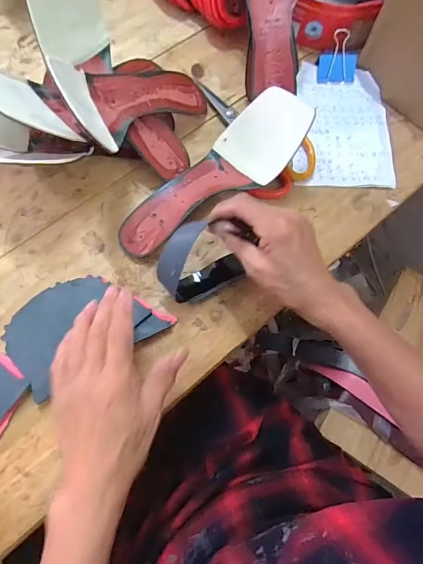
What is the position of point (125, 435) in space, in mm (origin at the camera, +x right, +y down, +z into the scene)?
(-64, 114, 285)

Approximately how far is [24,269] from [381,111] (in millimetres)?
490

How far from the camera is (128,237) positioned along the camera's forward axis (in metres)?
0.43

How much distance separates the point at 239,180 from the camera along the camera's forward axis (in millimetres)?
449

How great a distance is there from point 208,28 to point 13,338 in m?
0.48

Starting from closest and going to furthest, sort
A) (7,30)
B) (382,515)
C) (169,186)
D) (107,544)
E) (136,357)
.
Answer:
(382,515) < (107,544) < (136,357) < (169,186) < (7,30)

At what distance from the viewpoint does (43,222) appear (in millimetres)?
435

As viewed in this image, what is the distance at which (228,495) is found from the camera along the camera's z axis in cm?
40.4

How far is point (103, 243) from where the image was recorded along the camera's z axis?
43.0cm

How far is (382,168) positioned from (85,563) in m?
0.50

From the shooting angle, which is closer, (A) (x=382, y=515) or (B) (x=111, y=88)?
(A) (x=382, y=515)

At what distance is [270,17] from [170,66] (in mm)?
141

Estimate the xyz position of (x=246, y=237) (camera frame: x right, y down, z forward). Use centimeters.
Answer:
(3.1, -3.9, 34.1)

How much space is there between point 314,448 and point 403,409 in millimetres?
180

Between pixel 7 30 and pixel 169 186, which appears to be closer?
pixel 169 186

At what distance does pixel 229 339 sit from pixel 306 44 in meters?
0.44

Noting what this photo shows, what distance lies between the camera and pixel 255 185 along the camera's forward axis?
44.2 cm

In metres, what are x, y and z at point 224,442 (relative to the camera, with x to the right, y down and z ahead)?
(0.015, 0.194, 0.462)

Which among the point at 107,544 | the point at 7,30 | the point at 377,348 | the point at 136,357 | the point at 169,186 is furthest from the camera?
the point at 7,30

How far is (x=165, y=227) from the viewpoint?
1.385 ft

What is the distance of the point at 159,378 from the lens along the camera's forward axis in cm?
31.4

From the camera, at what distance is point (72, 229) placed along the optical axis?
434 millimetres

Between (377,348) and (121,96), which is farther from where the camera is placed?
(121,96)
